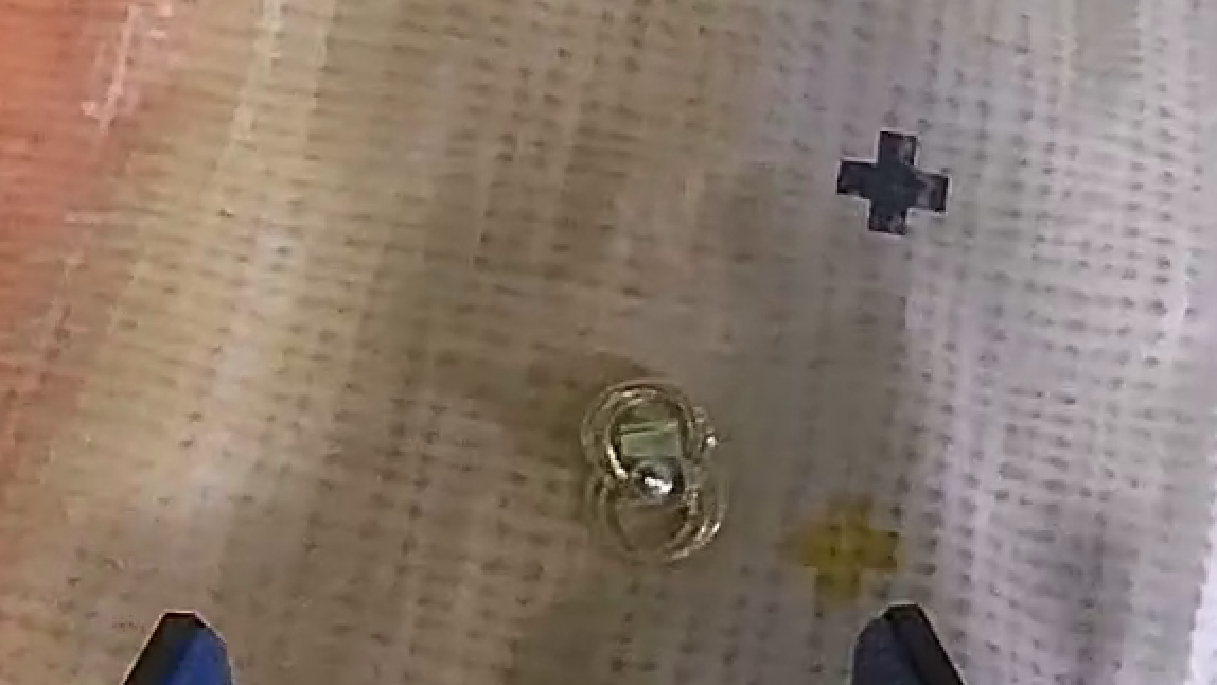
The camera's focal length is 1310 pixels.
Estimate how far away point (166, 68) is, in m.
0.20
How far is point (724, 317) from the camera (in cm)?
18.4
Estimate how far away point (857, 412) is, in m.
0.18
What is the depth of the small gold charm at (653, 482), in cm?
18.5
